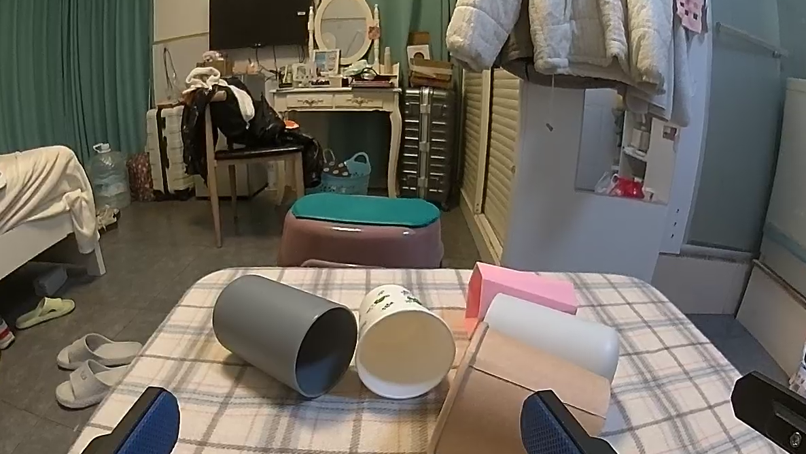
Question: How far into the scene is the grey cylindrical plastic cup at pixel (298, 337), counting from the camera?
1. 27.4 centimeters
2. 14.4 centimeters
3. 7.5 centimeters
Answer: 1. 27.4 centimeters

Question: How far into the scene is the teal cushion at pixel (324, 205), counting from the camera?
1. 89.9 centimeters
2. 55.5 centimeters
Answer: 1. 89.9 centimeters

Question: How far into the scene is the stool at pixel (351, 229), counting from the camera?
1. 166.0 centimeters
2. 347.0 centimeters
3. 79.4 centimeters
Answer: 3. 79.4 centimeters

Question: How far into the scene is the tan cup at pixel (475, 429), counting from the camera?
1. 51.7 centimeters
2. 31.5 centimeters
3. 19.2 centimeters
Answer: 3. 19.2 centimeters

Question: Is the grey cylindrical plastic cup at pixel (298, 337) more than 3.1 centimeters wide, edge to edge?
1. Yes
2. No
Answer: 1. Yes

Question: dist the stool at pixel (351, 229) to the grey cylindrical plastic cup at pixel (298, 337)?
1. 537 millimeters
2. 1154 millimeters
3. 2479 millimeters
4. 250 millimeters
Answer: 1. 537 millimeters

